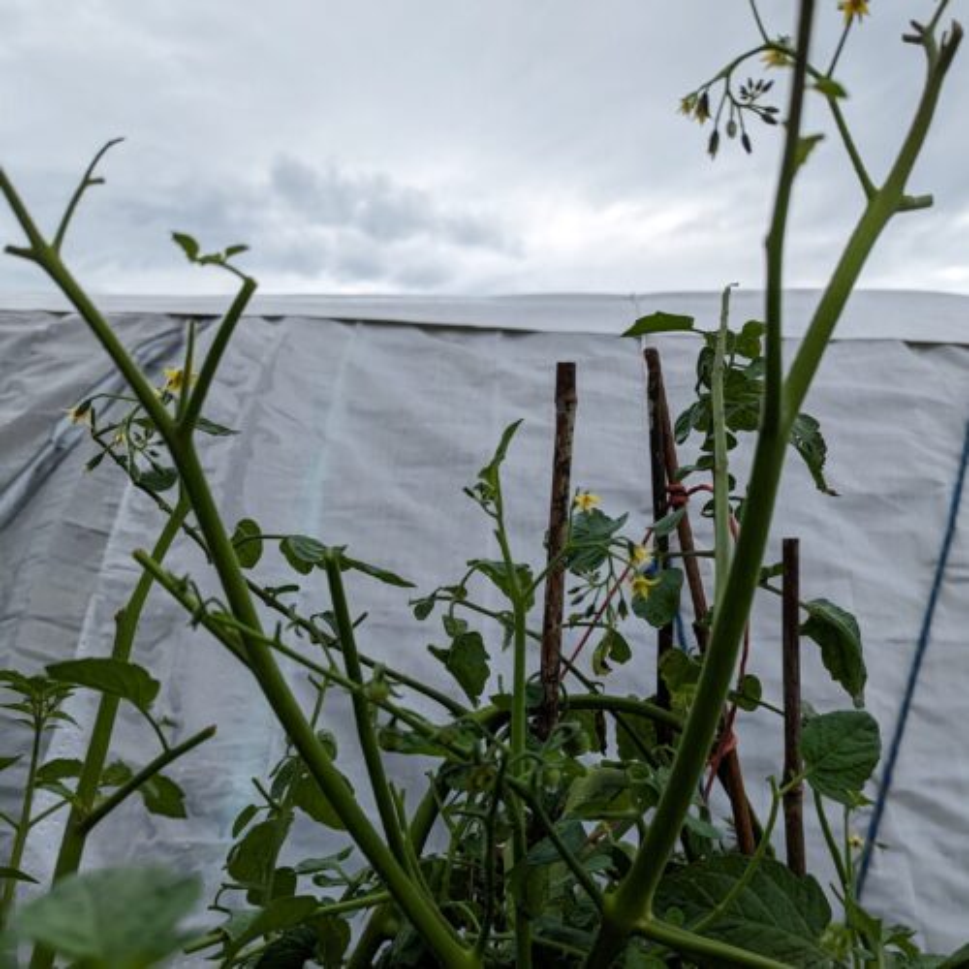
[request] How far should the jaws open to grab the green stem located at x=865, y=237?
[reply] 1.1 cm.
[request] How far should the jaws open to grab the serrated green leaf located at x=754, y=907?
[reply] 5.6 cm.
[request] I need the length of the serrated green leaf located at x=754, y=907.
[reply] 10.1 cm.
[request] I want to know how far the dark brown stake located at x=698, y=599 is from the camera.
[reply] 133.8 cm.
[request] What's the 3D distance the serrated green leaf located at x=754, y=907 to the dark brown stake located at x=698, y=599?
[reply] 34.7 cm.
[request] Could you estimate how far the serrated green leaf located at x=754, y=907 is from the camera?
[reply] 103.2 cm.
